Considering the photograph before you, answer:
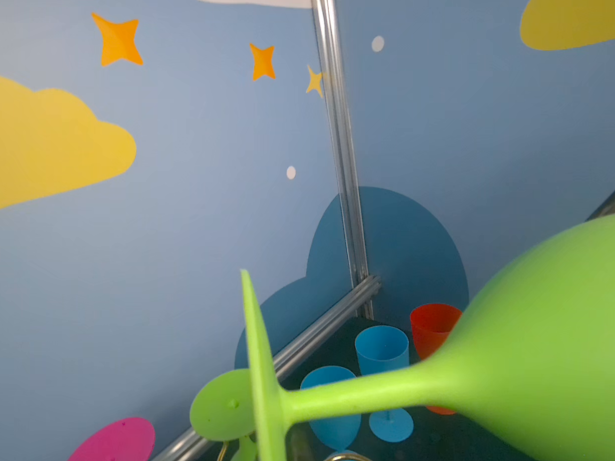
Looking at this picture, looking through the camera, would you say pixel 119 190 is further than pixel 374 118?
No

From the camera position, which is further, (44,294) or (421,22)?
(421,22)

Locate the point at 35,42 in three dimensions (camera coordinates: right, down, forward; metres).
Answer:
(-0.311, -0.198, 0.374)

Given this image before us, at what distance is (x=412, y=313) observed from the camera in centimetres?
58.5

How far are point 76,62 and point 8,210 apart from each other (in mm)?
185

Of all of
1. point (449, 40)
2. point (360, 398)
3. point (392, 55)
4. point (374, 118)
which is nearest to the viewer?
point (360, 398)

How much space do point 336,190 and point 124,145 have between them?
1.615ft

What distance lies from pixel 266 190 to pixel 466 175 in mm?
379

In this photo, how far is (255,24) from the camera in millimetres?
608

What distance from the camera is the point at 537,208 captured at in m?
0.62

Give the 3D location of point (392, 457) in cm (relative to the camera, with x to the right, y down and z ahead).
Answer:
(13.4, 34.0, 52.3)

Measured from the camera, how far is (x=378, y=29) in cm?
68.5

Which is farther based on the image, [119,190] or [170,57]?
[170,57]

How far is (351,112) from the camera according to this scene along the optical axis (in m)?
0.78

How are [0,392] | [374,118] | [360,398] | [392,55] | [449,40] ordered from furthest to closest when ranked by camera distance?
[374,118] → [392,55] → [449,40] → [0,392] → [360,398]

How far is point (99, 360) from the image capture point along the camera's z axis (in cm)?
44.2

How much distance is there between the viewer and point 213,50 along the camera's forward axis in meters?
0.55

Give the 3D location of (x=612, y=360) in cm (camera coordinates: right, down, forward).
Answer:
(6.4, 2.6, 7.5)

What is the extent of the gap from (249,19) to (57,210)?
1.393ft

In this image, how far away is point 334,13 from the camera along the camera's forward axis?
2.379 feet

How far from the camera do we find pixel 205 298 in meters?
0.57

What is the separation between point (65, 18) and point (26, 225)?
0.23 meters

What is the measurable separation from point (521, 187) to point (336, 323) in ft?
1.41
